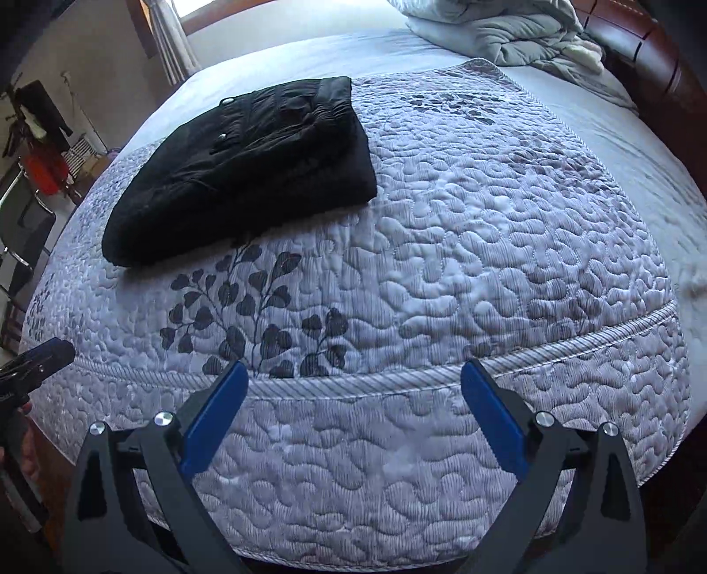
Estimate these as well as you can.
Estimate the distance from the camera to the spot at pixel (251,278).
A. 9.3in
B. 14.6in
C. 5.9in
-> A.
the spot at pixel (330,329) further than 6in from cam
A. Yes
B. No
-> A.
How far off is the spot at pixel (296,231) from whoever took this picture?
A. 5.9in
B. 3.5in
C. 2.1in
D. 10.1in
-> D.
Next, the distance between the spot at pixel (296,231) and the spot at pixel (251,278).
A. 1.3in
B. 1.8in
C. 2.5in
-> C.
